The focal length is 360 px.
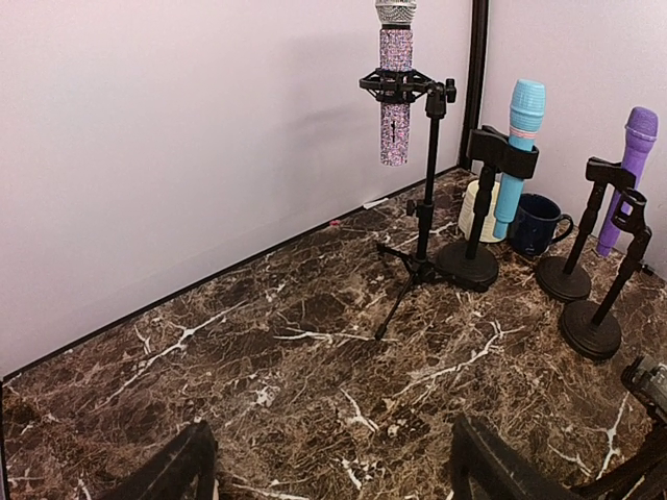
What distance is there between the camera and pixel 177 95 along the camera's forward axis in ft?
1.425

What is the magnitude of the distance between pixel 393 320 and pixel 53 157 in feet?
1.711

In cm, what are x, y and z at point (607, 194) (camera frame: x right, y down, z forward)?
(63.5, -12.8, 62.5)

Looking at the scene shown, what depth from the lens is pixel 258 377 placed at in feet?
1.422

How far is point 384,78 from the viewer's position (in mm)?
401

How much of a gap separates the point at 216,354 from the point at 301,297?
0.514ft

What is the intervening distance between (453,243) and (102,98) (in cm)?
59.2

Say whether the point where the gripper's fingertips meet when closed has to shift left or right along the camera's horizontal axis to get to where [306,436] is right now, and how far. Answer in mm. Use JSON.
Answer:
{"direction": "left", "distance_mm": 23}

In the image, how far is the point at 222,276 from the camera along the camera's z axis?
1.926 ft

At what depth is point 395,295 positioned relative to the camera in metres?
0.535

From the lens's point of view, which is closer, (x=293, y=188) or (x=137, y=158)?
(x=137, y=158)

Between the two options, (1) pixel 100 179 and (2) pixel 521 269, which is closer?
(1) pixel 100 179

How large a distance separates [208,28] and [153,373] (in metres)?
0.483

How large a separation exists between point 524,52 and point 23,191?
3.249 ft

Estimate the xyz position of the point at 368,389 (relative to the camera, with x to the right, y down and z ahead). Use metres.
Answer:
(0.053, 0.168, 0.413)

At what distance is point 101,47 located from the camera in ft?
1.107

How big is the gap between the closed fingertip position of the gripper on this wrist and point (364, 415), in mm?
326

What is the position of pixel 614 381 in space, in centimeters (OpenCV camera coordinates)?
(40.6, 18.3, 36.4)

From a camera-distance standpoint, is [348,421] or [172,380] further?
[172,380]

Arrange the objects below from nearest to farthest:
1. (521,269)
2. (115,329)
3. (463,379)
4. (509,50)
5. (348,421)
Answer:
(348,421) → (463,379) → (115,329) → (521,269) → (509,50)

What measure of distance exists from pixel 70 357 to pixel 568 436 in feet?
2.337

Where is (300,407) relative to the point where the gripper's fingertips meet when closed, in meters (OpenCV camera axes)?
(-0.032, 0.132, 0.306)

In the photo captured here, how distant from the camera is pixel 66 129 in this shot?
0.360 meters

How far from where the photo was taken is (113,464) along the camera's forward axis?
12.88 inches

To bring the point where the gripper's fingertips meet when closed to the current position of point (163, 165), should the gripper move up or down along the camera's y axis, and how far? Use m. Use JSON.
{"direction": "up", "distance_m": 0.178}

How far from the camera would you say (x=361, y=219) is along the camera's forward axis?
704 mm

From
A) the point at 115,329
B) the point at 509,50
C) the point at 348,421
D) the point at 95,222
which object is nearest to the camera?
the point at 348,421
